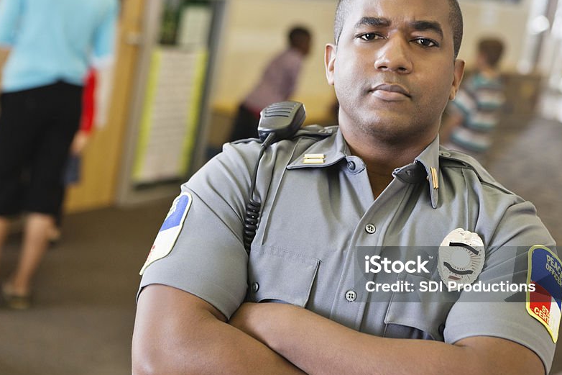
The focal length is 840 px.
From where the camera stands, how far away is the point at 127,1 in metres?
4.97

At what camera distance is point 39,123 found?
139 inches

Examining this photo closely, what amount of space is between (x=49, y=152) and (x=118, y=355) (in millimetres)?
935

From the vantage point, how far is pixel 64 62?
351 centimetres

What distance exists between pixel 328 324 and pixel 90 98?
127 inches

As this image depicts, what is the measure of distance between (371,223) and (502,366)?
0.96 ft

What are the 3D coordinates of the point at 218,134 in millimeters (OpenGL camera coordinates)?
(-448, 379, -5980)

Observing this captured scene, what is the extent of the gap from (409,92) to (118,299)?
2.85 m

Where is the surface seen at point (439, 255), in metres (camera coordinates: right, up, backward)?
(0.25, -0.11, -1.30)

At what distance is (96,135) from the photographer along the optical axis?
5.04 meters

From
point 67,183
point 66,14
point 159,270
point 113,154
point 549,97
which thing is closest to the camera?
point 159,270

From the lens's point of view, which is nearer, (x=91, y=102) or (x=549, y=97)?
(x=91, y=102)

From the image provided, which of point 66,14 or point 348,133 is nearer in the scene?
point 348,133

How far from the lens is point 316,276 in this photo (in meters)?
1.30

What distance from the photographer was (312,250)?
1312mm

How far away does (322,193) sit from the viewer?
53.6 inches

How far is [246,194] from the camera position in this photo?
53.5 inches

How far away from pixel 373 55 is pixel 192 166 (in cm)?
475

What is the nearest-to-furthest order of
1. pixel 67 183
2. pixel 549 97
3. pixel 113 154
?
pixel 67 183 → pixel 113 154 → pixel 549 97

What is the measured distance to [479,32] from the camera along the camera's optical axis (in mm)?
11329

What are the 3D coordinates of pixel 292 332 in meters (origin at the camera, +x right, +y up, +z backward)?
(0.02, -0.21, -1.24)

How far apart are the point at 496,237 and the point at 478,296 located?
104mm

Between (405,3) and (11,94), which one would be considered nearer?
(405,3)
